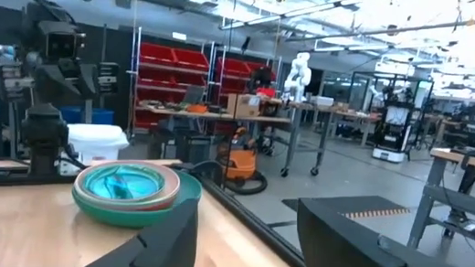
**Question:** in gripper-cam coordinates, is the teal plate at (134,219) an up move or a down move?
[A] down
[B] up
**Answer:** [A] down

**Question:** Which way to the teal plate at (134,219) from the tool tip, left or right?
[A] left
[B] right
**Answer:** [A] left

